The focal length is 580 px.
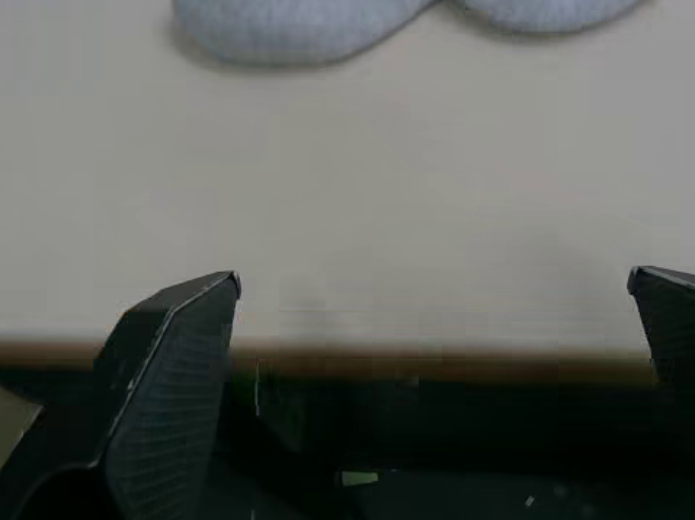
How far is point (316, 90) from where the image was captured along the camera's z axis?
187 millimetres

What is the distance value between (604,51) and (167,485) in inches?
6.76

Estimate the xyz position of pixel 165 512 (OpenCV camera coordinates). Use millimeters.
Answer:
(-21, 29, 66)

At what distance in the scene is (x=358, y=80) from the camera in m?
0.185

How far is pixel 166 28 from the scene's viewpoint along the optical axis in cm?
21.7

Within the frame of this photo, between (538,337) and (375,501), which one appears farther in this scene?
(375,501)

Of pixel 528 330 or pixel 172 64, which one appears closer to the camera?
pixel 528 330

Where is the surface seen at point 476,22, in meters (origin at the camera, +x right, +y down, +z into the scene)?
(0.044, -0.080, 0.189)

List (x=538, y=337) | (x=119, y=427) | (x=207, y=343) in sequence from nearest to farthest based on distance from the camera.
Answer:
1. (x=119, y=427)
2. (x=207, y=343)
3. (x=538, y=337)

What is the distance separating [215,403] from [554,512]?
80.0cm

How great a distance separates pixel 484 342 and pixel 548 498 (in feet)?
2.420

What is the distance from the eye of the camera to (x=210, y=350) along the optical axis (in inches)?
3.38

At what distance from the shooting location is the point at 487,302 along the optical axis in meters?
0.141

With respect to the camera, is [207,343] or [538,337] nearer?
[207,343]

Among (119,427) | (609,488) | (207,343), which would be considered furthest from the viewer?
(609,488)

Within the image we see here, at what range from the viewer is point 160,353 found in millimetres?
68

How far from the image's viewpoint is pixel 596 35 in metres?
0.176

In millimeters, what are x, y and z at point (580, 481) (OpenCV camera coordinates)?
(316, 300, 765)

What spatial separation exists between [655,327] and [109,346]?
82 mm

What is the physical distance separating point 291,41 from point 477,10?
0.213 feet

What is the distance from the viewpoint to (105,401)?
61 millimetres

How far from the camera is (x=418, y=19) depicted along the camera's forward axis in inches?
7.59
